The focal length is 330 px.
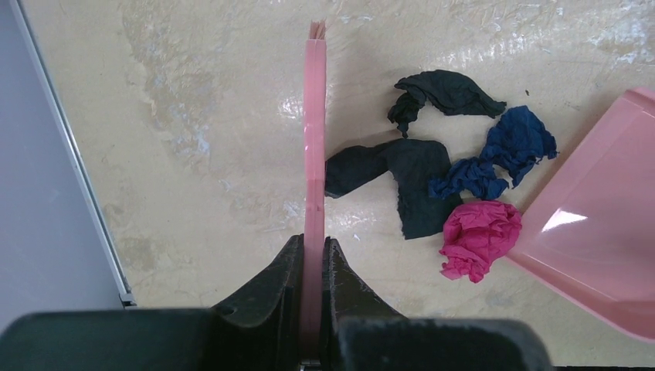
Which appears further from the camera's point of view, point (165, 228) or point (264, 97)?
point (165, 228)

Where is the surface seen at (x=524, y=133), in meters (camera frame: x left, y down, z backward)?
(-0.136, -0.039, -0.234)

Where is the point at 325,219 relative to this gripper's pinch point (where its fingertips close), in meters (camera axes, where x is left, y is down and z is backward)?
(-0.001, 0.005, -0.164)

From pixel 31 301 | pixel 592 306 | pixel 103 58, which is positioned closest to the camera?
pixel 592 306

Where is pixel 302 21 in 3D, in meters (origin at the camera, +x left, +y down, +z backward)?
(0.025, -0.137, -0.270)

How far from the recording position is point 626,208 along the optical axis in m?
0.249

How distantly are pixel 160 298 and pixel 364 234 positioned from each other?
26.2 centimetres

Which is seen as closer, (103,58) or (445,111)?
(445,111)

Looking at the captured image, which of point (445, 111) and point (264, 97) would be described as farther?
point (264, 97)

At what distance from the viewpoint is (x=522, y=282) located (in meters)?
0.282

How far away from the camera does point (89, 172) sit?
36.5 cm

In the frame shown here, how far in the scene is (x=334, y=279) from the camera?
9.5cm

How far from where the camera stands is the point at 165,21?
0.978 feet

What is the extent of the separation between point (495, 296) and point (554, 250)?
0.205ft

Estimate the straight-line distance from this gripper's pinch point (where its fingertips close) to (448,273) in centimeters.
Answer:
15.9

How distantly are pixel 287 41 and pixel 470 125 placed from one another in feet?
0.539

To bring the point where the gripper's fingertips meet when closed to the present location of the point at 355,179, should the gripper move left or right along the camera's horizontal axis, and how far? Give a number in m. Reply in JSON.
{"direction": "right", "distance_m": 0.027}

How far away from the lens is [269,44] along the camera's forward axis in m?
0.281

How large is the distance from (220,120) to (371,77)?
0.477 feet

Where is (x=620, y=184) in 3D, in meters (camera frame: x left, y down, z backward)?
(-0.216, -0.003, -0.246)

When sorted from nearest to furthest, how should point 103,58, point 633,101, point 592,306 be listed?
point 633,101 < point 592,306 < point 103,58

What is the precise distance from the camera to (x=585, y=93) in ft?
0.775

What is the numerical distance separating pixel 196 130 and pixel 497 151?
0.871 feet

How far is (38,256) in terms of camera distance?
1.194ft

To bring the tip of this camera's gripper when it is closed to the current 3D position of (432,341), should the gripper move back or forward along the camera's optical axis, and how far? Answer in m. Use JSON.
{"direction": "back", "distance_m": 0.117}

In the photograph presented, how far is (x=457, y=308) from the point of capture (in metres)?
0.303

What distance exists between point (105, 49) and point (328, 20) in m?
0.226
